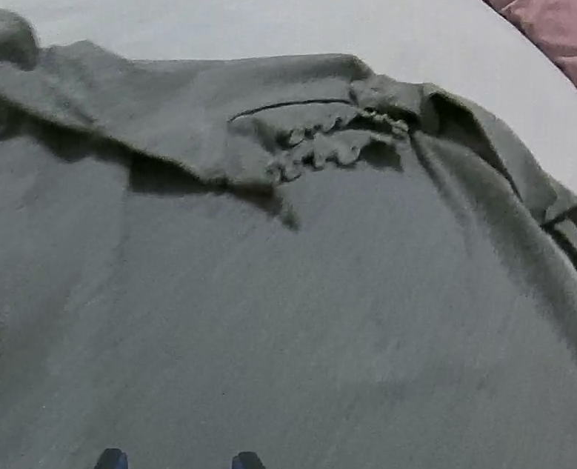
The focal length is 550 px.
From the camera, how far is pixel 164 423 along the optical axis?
178 mm

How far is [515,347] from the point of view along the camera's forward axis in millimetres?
276

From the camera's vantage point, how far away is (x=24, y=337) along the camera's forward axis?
0.174 meters

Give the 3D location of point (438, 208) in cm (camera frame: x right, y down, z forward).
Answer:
(8.9, -1.7, 32.0)

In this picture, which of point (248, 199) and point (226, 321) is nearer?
point (226, 321)

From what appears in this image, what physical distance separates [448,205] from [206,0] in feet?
0.919

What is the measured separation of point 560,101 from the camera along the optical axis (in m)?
0.668

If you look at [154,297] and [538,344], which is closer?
[154,297]

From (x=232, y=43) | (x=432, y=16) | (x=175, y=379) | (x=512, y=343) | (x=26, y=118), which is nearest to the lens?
(x=175, y=379)

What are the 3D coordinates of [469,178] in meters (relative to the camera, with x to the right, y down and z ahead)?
(0.114, -0.038, 0.335)

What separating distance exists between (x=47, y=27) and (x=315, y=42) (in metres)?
0.226

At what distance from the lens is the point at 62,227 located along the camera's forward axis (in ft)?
0.679

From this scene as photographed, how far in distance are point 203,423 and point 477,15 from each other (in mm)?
782

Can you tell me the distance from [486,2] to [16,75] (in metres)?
0.846

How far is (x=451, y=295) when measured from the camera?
27.6cm

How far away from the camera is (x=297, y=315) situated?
0.232m

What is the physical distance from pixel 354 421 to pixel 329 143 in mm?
156

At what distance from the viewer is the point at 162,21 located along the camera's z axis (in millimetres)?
403

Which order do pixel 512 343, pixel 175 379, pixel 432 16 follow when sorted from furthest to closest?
pixel 432 16
pixel 512 343
pixel 175 379

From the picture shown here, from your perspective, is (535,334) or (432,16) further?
(432,16)

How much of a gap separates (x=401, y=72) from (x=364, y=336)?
33.3cm

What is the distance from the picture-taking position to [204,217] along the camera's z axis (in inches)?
9.53

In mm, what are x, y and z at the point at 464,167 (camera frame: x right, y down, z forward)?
(112, -45, 339)
